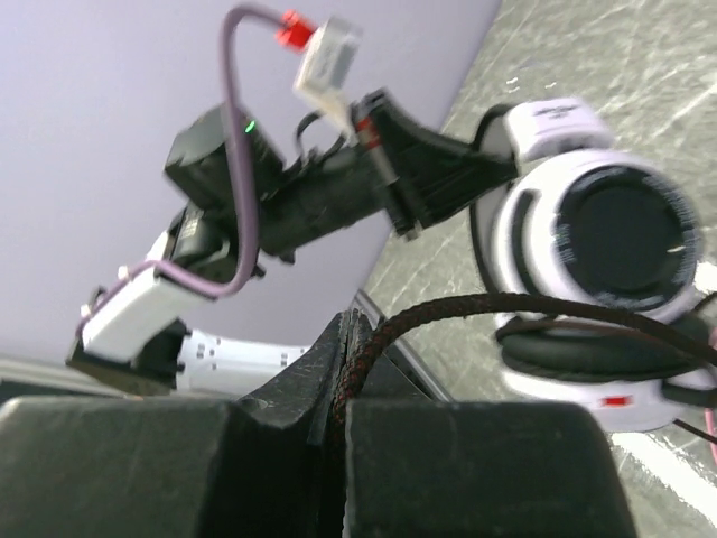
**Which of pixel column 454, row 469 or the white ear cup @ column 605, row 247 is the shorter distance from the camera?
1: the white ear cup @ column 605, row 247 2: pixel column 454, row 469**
2

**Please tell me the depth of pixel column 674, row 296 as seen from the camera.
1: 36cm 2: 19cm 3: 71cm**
2

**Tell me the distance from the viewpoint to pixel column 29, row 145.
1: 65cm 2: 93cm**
1

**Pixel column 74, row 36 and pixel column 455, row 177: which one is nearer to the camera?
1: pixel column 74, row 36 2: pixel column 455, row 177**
2

